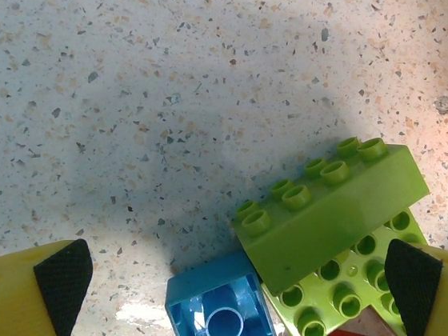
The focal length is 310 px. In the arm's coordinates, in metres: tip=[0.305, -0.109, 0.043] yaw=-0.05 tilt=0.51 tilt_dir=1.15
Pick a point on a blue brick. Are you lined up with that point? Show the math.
Blue brick: pixel (215, 299)
Going straight down, the gripper lands at: (229, 241)
Offset right in the picture ≈ -0.005 m
Offset up in the picture ≈ -0.020 m
Picture right, in the arm's axes = (cos(yaw), sin(yaw)) = (cos(-0.05), sin(-0.05)) = (0.999, -0.050)
Picture up, in the arm's axes = (-sin(yaw), cos(yaw)) = (0.050, 0.999)
Move = offset right × picture right + offset up × picture up = -0.005 × (0.999, -0.050) + (-0.020) × (0.050, 0.999) = (-0.006, -0.020) m
Target = tip + move = (0.305, -0.109) + (-0.006, -0.020) = (0.299, -0.129) m
Length of the move = √((-0.006)² + (-0.020)²) = 0.021 m
Lined up (within 0.02 m)? 0.021 ≥ 0.02, so no
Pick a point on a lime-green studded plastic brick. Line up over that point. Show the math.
Lime-green studded plastic brick: pixel (315, 215)
Going straight down, the gripper lands at: (229, 241)
Offset right in the picture ≈ 0.024 m
Offset up in the picture ≈ 0.011 m
Picture right, in the arm's axes = (cos(yaw), sin(yaw)) = (cos(-0.05), sin(-0.05)) = (0.999, -0.050)
Picture up, in the arm's axes = (-sin(yaw), cos(yaw)) = (0.050, 0.999)
Move = offset right × picture right + offset up × picture up = 0.024 × (0.999, -0.050) + 0.011 × (0.050, 0.999) = (0.025, 0.010) m
Target = tip + move = (0.305, -0.109) + (0.025, 0.010) = (0.330, -0.099) m
Length of the move = √(0.025² + 0.010²) = 0.027 m
Lined up to begin with (within 0.02 m)? 0.027 ≥ 0.02, so no
